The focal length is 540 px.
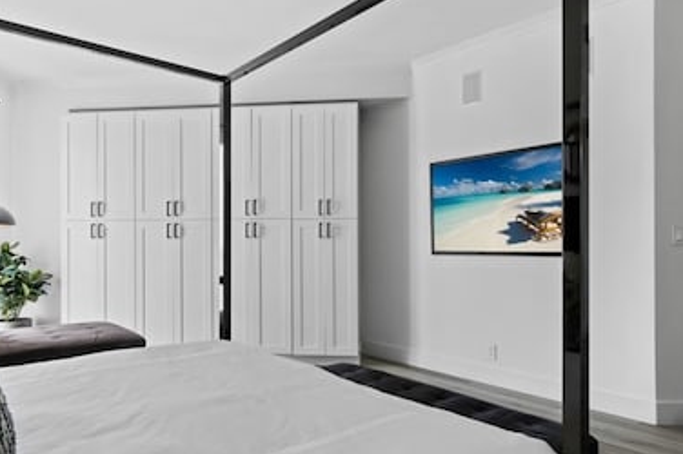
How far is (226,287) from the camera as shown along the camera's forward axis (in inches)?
105

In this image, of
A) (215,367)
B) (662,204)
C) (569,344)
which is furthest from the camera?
(662,204)

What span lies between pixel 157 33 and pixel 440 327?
3279mm

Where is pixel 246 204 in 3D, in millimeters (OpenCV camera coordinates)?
(-880, -202, 4946)

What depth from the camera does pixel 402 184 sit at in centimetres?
513

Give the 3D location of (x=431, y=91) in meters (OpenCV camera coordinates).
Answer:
(0.78, -1.18, 4.80)

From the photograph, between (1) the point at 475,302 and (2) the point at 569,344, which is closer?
(2) the point at 569,344

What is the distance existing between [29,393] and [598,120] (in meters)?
3.65

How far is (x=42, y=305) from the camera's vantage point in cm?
513

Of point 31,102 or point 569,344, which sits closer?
point 569,344

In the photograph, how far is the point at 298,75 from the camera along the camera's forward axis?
5054 millimetres

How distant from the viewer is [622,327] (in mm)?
3541

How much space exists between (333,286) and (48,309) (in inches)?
110

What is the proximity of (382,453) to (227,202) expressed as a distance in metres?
1.76

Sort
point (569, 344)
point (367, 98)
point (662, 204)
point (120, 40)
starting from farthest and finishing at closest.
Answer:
point (367, 98) > point (120, 40) > point (662, 204) > point (569, 344)

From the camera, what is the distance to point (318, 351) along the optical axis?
15.8ft

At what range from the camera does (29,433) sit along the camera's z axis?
126 centimetres

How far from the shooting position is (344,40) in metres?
4.41

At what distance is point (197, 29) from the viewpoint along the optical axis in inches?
159

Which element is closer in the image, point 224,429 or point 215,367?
point 224,429

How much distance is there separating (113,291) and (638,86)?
4.51 metres

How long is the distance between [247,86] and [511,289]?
297 cm

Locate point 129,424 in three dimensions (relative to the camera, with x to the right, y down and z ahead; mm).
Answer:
(-536, 499, 1333)
